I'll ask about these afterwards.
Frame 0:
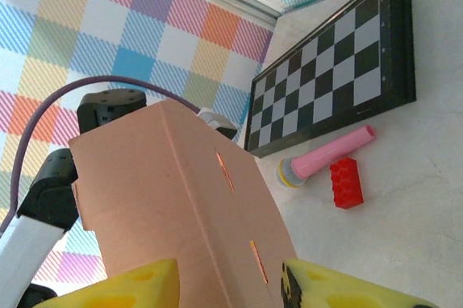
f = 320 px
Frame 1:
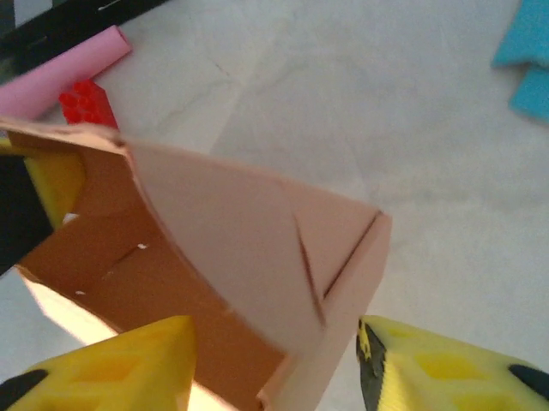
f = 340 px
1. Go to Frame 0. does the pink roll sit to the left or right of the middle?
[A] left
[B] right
[B] right
